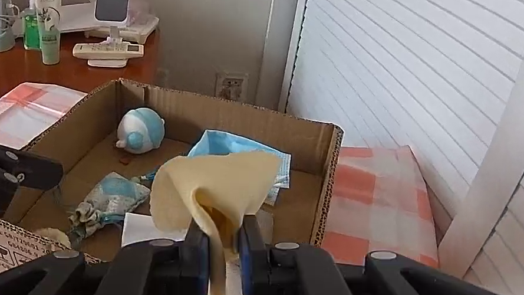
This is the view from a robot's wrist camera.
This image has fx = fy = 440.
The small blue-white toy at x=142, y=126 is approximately 48 millimeters in width.
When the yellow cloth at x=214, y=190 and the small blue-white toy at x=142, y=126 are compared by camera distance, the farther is the small blue-white toy.
